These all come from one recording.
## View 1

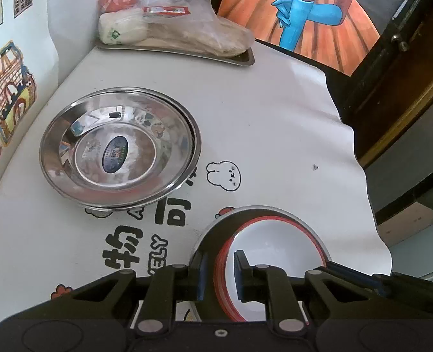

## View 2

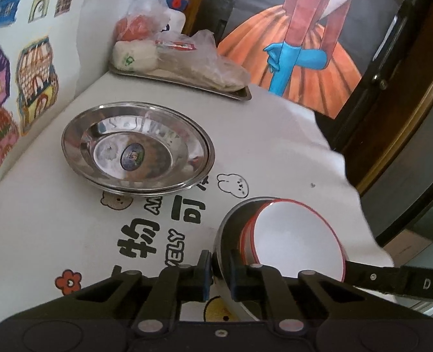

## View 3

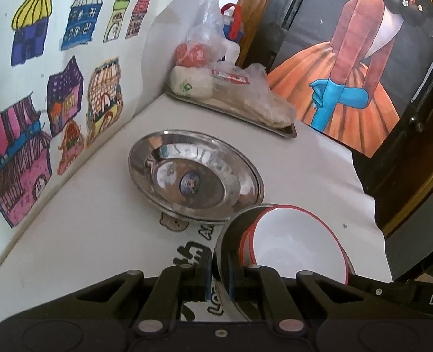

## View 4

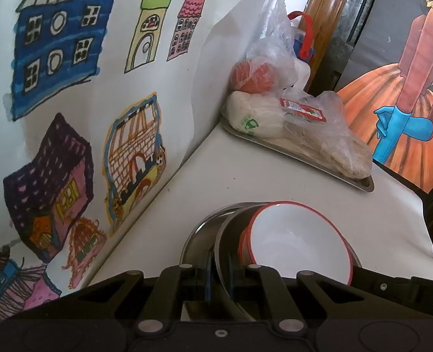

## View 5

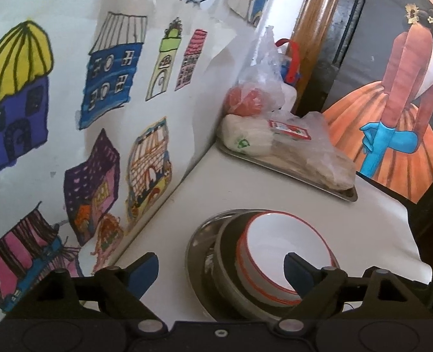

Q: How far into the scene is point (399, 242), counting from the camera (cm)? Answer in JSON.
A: {"value_cm": 37.1}
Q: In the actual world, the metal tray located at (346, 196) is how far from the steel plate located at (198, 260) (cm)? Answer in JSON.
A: {"value_cm": 35.3}
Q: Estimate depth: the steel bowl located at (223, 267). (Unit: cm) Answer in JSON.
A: {"value_cm": 17.4}
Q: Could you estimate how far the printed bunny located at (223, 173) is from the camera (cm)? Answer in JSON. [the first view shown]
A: {"value_cm": 27.3}
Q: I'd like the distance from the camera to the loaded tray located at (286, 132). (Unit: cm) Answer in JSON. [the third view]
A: {"value_cm": 51.9}
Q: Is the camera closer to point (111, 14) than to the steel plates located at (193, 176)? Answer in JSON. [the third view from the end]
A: {"value": true}
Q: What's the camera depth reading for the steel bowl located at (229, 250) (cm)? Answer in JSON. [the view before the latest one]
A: {"value_cm": 14.5}
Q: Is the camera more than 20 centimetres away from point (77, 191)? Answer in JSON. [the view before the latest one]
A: {"value": false}
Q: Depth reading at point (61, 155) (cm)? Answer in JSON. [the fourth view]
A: {"value_cm": 9.7}
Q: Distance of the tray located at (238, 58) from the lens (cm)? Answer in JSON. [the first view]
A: {"value_cm": 42.1}
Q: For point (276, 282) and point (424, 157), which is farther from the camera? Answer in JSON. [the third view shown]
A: {"value": "point (424, 157)"}
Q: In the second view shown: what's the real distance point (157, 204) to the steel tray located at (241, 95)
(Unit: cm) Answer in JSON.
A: {"value_cm": 34.9}
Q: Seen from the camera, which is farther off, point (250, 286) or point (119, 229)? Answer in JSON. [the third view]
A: {"value": "point (119, 229)"}
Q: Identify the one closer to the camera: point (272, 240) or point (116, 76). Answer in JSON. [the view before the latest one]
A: {"value": "point (116, 76)"}
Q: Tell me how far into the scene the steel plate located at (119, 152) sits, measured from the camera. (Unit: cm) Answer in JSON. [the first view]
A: {"value_cm": 24.1}
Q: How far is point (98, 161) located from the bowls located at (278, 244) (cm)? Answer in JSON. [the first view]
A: {"value_cm": 18.9}
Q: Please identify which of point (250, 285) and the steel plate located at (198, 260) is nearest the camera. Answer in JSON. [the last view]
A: {"value": "point (250, 285)"}
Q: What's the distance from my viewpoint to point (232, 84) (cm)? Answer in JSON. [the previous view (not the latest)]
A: {"value_cm": 37.9}
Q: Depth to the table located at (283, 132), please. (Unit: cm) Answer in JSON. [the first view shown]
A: {"value_cm": 34.7}
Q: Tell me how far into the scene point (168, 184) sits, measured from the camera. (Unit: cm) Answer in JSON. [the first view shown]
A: {"value_cm": 20.8}
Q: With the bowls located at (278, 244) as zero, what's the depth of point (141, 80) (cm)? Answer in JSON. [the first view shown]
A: {"value_cm": 15.9}
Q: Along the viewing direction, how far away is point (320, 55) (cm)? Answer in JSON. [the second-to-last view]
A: {"value_cm": 45.4}
